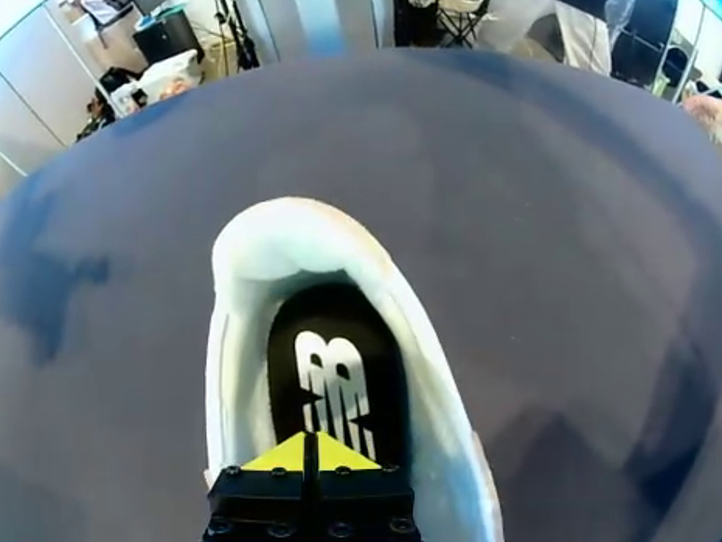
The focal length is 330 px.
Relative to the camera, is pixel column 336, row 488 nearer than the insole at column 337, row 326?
Yes
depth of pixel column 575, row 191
About 23.8 centimetres
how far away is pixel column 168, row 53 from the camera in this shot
About 169.6 centimetres
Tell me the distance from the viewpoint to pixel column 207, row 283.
About 21.7 centimetres
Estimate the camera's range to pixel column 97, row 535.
About 12.5 centimetres
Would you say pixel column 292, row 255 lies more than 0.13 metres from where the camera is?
No
